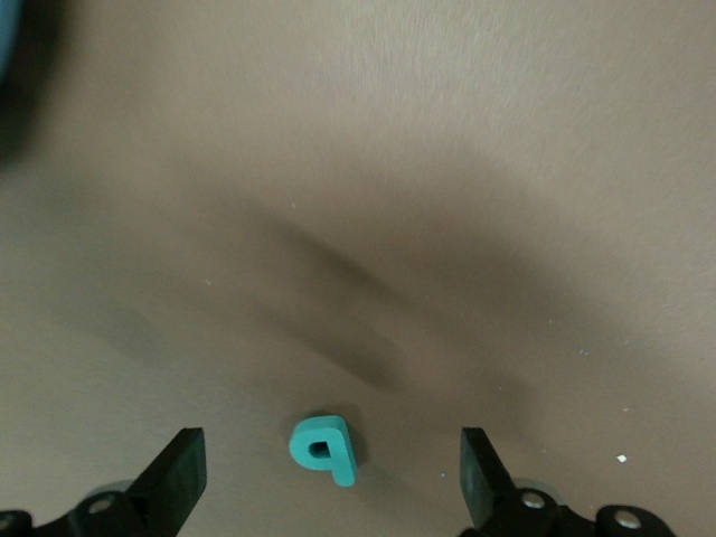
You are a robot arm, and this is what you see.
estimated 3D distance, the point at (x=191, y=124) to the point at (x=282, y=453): 14.4 centimeters.
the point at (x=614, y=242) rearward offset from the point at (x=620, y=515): 5.3 centimeters.
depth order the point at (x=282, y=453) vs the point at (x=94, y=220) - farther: The point at (x=282, y=453).
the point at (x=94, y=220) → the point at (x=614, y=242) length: 19.6 centimeters.
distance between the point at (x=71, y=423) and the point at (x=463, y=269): 19.8 centimeters.
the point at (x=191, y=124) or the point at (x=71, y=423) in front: The point at (x=191, y=124).
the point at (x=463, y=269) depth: 15.9 centimeters.
